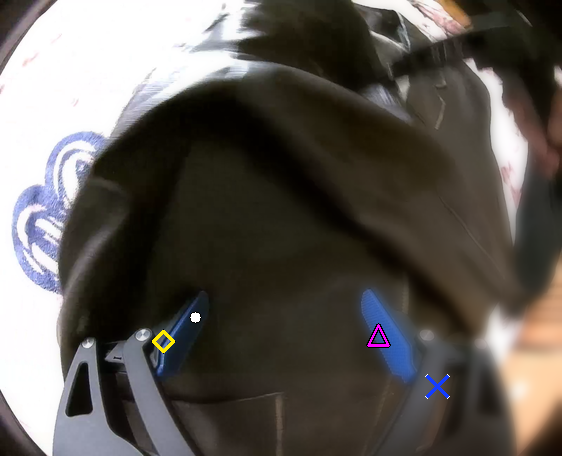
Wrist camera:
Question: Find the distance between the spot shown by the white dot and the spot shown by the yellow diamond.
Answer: 0.03 m

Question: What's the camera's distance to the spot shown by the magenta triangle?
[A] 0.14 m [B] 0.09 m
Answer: B

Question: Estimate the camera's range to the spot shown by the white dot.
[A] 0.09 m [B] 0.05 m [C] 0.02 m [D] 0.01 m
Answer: A

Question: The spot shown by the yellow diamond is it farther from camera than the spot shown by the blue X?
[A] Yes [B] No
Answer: A

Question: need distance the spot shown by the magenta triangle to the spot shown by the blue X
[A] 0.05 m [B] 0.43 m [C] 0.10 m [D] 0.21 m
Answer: A

